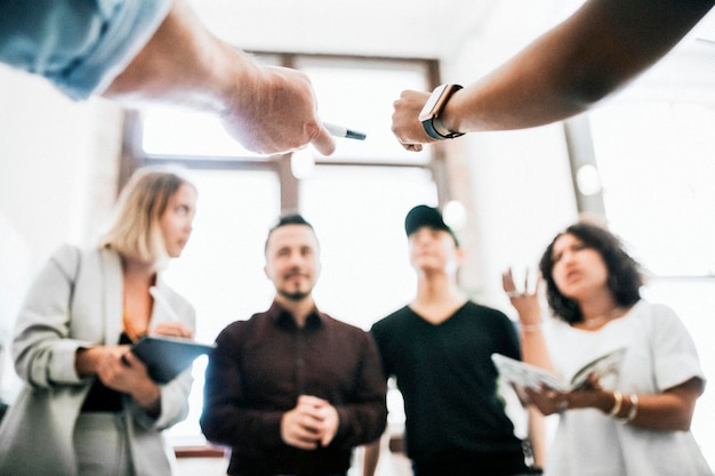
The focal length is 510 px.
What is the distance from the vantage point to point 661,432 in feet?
5.85

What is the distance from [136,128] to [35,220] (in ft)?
3.84

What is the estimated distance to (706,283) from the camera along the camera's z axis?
3570 millimetres

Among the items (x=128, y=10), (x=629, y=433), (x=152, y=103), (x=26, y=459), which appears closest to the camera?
(x=128, y=10)

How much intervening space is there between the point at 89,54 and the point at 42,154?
321cm

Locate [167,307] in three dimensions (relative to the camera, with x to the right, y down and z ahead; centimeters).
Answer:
(-64, 24, 172)

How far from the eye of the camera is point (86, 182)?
3.51 meters

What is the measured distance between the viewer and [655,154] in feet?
12.3

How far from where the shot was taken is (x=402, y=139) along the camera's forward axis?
142 centimetres

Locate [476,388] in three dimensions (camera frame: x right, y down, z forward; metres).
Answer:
(0.46, 0.58, 1.94)

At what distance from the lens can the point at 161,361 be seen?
1.50 m

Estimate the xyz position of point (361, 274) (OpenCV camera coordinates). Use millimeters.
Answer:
(30, 278, 3855)

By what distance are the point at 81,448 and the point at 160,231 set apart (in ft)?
2.39

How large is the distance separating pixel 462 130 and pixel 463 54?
3537 mm

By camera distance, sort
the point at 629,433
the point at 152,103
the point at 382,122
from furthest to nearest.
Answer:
the point at 382,122, the point at 629,433, the point at 152,103

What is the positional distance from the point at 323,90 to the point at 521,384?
10.8ft

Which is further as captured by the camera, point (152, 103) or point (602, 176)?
point (602, 176)

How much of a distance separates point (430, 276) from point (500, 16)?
2413mm

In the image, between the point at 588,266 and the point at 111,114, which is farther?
the point at 111,114

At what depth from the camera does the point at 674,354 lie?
1843mm

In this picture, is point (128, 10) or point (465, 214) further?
point (465, 214)

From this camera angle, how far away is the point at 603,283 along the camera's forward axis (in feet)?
7.14

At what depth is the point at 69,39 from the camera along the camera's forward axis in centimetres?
47
